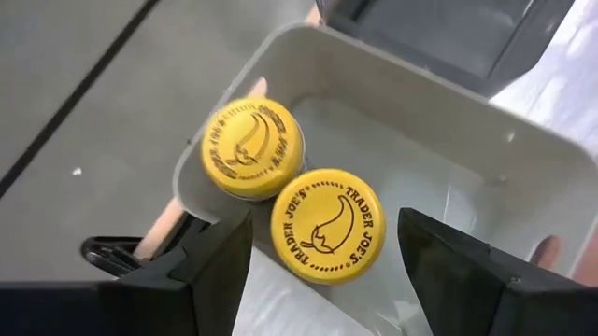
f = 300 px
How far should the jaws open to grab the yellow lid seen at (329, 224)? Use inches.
1.8 inches
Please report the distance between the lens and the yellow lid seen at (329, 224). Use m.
It's about 0.123 meters away.
